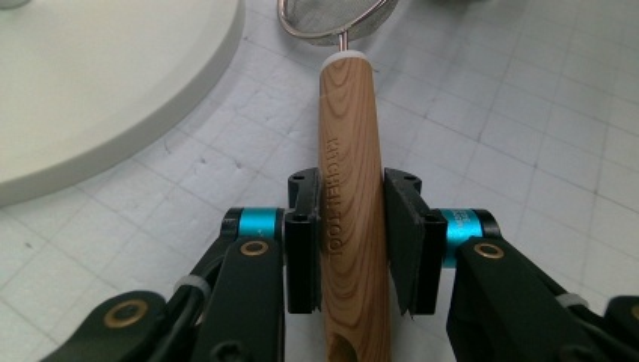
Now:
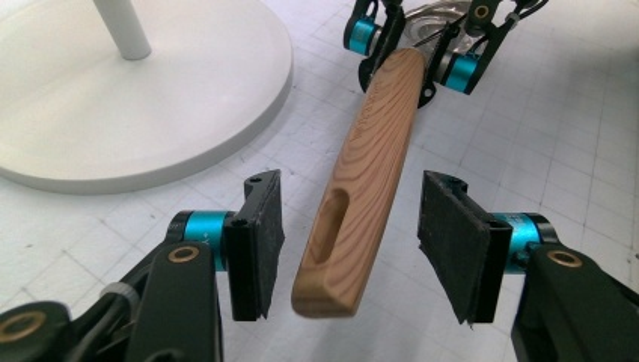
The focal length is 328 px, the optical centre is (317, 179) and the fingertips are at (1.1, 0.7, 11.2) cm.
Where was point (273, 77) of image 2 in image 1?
[211, 25]
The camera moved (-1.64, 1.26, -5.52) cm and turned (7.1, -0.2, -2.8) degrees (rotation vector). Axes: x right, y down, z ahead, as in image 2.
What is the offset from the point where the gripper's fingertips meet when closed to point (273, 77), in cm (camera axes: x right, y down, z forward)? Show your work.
In image 1: (211, 25)
Lens distortion: small
Without the rotation = (211, 25) rotated by (-7.1, 0.2, 2.8) degrees = (224, 68)
Disparity in x = 224 - 273 = -49 px
Pixels from centre = 224 - 317 = -93 px
Depth = (focal length * move right - pixels from centre * move ahead) / disparity = (328 * (-1.64) - (-93) * (-5.52)) / (-49) = (-537.92 - 513.36) / (-49) = -1051.28 / (-49) = 21.5 cm
Right of the camera = (x - centre x) * depth / focal length = (273 - 317) * 21.5 / 328 = -2.9 cm
Down from the camera = (y - centre y) * depth / focal length = (77 - 179) * 21.5 / 328 = -6.7 cm
Offset = (right, down, depth) - fingertips = (-2.9, -6.7, 21.5) - (1.1, 0.7, 11.2) = (-4.0, -7.4, 10.3) cm
Would closing now pinch that exact spot? no
